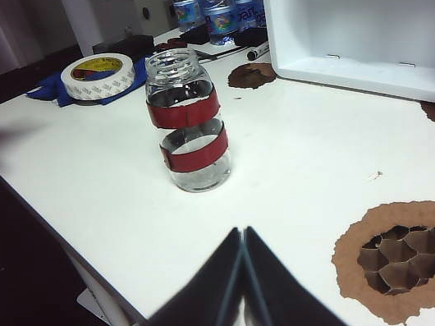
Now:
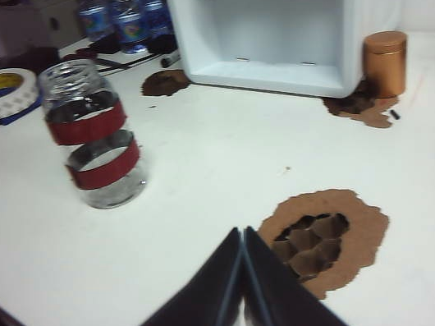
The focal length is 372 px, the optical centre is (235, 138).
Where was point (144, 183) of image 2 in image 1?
[228, 172]
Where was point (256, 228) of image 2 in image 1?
[343, 232]
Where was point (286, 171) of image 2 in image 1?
[378, 176]
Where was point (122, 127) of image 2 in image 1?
[215, 116]
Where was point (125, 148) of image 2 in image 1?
[216, 136]
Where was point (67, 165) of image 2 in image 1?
[162, 147]
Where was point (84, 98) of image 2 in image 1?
[184, 85]
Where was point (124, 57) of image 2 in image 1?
[212, 48]
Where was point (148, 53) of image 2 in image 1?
[236, 46]
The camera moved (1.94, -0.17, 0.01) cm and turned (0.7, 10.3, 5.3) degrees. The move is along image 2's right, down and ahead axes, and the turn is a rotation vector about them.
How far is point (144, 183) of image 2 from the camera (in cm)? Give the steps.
Match in image 1: (228, 172)
Lens distortion: small
With the camera's turn undone = (228, 172) rotated by (-0.7, -10.3, -5.3) degrees = (164, 181)
Shift in x = 164 - 144 = 20 px
Pixels from centre = 164 - 235 = -71 px
Depth = (focal length * move right - pixels from centre * move ahead) / shift = (372 * 1.94 - (-71) * 0.01) / 20 = (721.68 - (-0.71)) / 20 = 722.39 / 20 = 36.1 cm
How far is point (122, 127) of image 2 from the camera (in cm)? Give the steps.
Match in image 1: (215, 116)
Lens distortion: small
With the camera's turn undone = (215, 116) rotated by (-0.7, -10.3, -5.3) degrees = (145, 125)
Shift in x = 145 - 122 = 23 px
Pixels from centre = 145 - 235 = -90 px
Depth = (focal length * move right - pixels from centre * move ahead) / shift = (372 * 1.94 - (-90) * 0.01) / 23 = (721.68 - (-0.9)) / 23 = 722.58 / 23 = 31.4 cm
